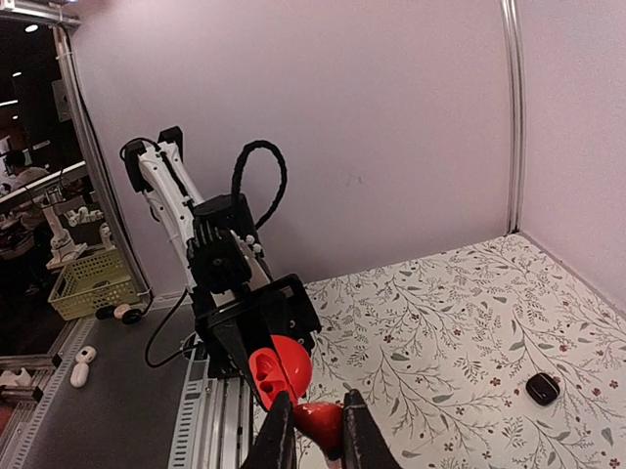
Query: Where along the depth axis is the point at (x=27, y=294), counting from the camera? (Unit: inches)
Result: 103.8
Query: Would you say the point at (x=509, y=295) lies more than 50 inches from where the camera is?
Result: No
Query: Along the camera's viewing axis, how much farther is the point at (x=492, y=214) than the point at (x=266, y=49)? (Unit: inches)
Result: 9.1
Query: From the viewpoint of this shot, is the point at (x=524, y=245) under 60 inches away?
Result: Yes
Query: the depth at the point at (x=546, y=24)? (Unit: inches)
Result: 20.1
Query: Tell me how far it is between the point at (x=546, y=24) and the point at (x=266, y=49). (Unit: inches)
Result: 24.4
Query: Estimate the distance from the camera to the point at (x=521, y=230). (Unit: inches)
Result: 32.2
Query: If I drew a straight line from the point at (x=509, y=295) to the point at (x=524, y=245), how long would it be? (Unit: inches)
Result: 8.6
